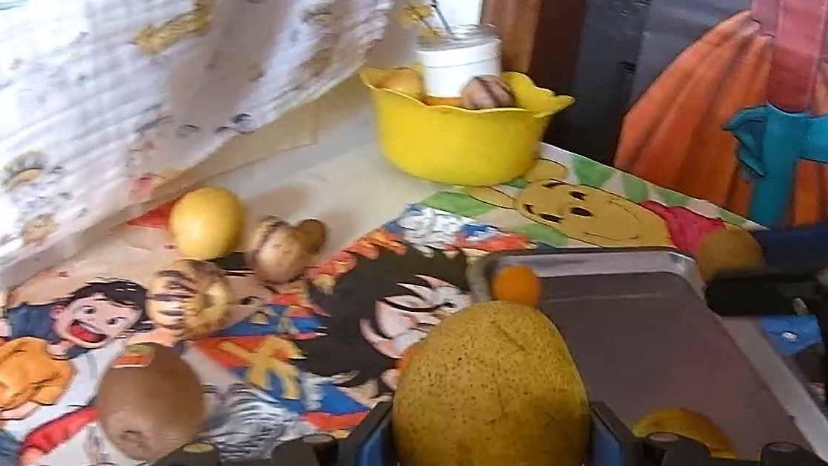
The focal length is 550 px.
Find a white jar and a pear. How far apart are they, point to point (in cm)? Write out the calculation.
White jar: pixel (460, 57), depth: about 49.5 cm
Pear: pixel (493, 434), depth: about 11.9 cm
Difference across the image: about 25.1 cm
Depth difference = 49.5 - 11.9 = 37.6 cm
Distance = sqrt(difference across the image^2 + depth difference^2) = sqrt(25.1^2 + 37.6^2) = 45.2 cm
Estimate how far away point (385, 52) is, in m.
0.58
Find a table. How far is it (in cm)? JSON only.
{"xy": [309, 360], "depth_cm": 31.2}
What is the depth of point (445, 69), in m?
0.50
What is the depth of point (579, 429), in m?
0.13
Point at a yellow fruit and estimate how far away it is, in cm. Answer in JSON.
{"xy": [207, 220], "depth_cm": 36.1}
